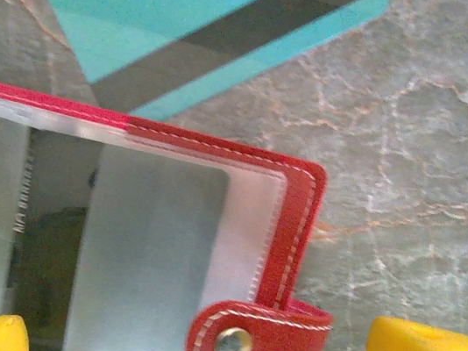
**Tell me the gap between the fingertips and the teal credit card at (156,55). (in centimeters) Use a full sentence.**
From the fingertips, the distance to the teal credit card at (156,55) comes to 7.9 cm.

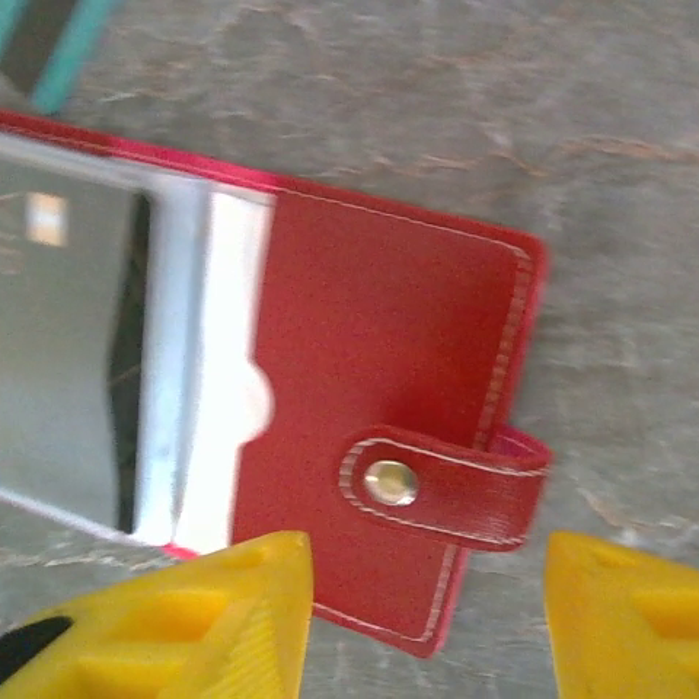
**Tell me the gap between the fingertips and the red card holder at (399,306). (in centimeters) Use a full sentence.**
From the fingertips, the distance to the red card holder at (399,306) comes to 5.1 cm.

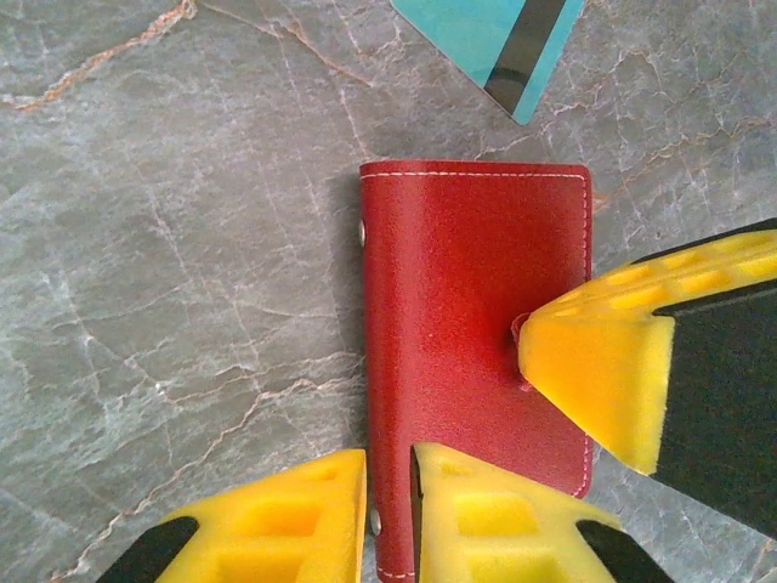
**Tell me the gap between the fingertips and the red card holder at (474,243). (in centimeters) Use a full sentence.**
From the fingertips, the distance to the red card holder at (474,243) comes to 5.9 cm.

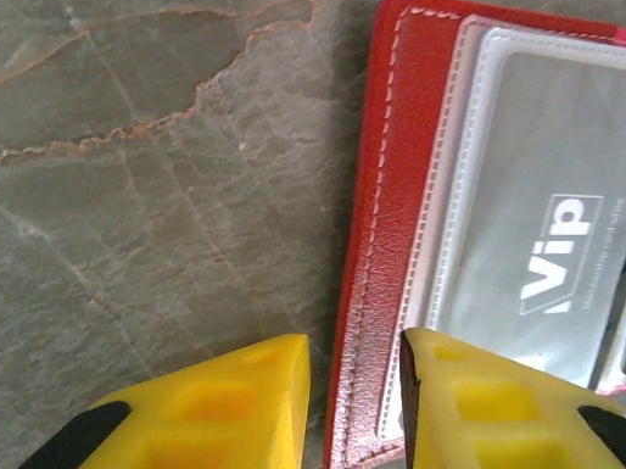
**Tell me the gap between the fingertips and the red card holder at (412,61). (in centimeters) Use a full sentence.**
From the fingertips, the distance to the red card holder at (412,61) comes to 5.7 cm.

